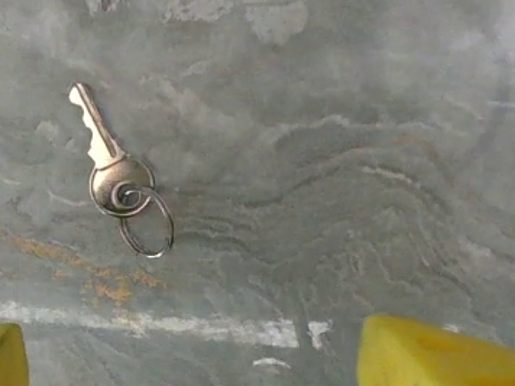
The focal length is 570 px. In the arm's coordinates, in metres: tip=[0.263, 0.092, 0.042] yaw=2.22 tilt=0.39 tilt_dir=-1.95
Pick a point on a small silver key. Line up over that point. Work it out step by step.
Small silver key: pixel (101, 158)
Spot straight below the gripper: (221, 282)
Error right in the picture ≈ -0.026 m
Error up in the picture ≈ 0.027 m
Picture right, in the arm's axes = (cos(yaw), sin(yaw)) = (cos(2.22), sin(2.22)) = (-0.605, 0.797)
Picture up, in the arm's axes = (-sin(yaw), cos(yaw)) = (-0.797, -0.605)
Move = error right × picture right + error up × picture up = -0.026 × (-0.605, 0.797) + 0.027 × (-0.797, -0.605) = (-0.006, -0.037) m
Goal = tip + move = (0.263, 0.092) + (-0.006, -0.037) = (0.257, 0.055) m
Length of the move = √((-0.006)² + (-0.037)²) = 0.037 m
Lined up before moving (within 0.02 m)? 0.037 ≥ 0.02, so no
